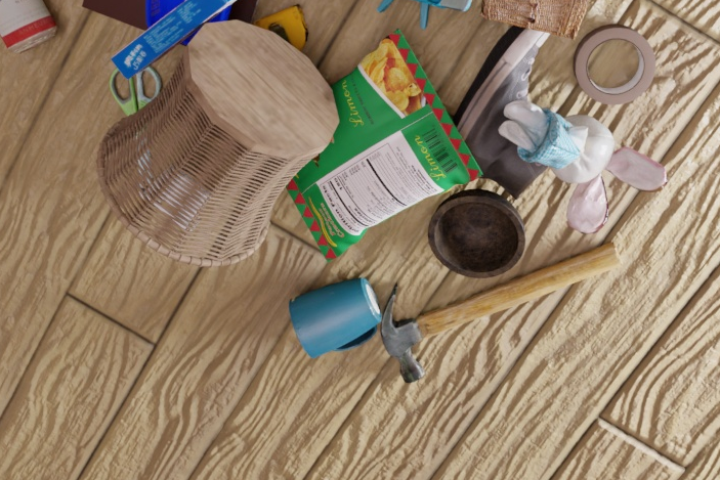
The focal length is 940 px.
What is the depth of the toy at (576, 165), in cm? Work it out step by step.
Opposite edges: (510, 102), (603, 225)
Physical size: about 17.6 cm
Apparent size = sqrt((603 - 510)^2 + (225 - 102)^2) = 154 px
Depth = focal length * physical size / apparent size = 940 * 17.6 / 154 = 107.4 cm
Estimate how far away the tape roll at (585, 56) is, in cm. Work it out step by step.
Opposite edges: (573, 64), (655, 64)
Physical size: about 9.9 cm
Apparent size = 655 - 573 = 82 px
Depth = focal length * physical size / apparent size = 940 * 9.9 / 82 = 113.5 cm
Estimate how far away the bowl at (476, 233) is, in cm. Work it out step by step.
Opposite edges: (427, 233), (525, 233)
Physical size: about 12.4 cm
Apparent size = 525 - 427 = 98 px
Depth = focal length * physical size / apparent size = 940 * 12.4 / 98 = 118.9 cm
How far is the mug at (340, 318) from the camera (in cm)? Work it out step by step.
Opposite edges: (293, 331), (377, 304)
Physical size: about 11.7 cm
Apparent size = sqrt((377 - 293)^2 + (331 - 304)^2) = 88 px
Depth = focal length * physical size / apparent size = 940 * 11.7 / 88 = 125.0 cm
